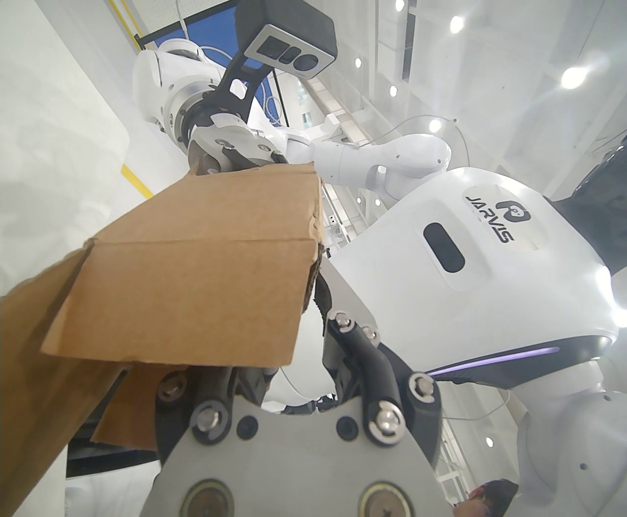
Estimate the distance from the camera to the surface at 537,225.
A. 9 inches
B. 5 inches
A
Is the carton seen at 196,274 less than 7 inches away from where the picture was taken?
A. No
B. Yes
B
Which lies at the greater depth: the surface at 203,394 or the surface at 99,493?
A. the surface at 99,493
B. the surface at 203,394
A
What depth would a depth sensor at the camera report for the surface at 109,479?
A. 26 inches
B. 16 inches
B
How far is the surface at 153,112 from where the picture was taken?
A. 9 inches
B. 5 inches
A
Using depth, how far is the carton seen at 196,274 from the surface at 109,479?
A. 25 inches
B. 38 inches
A
